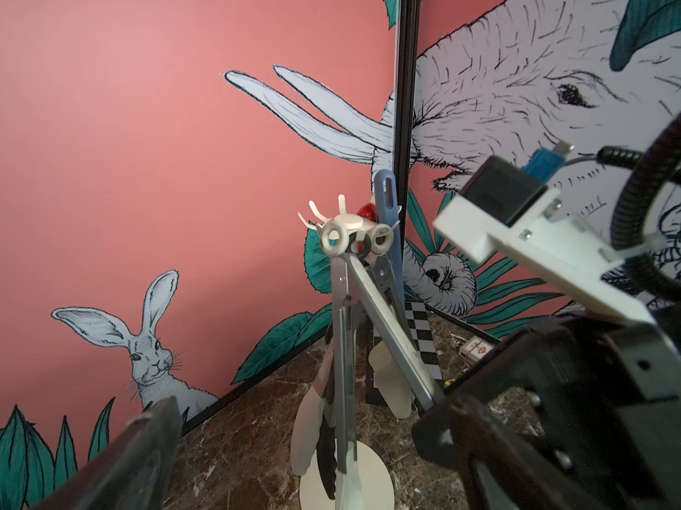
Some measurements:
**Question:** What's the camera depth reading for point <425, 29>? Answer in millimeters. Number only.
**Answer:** 636

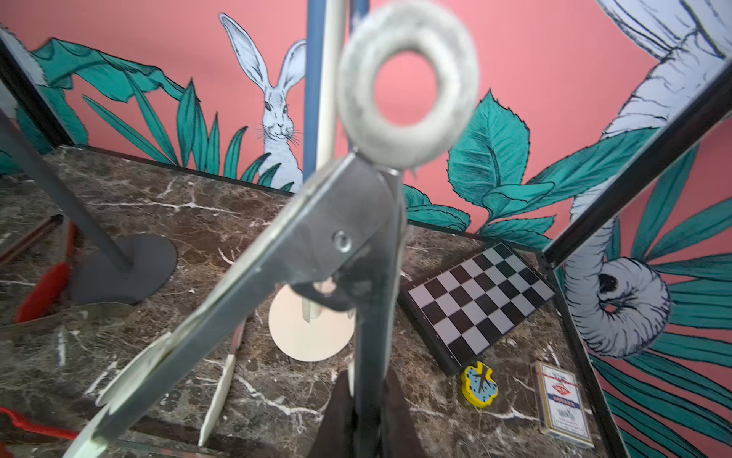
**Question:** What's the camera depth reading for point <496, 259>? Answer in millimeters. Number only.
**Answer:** 515

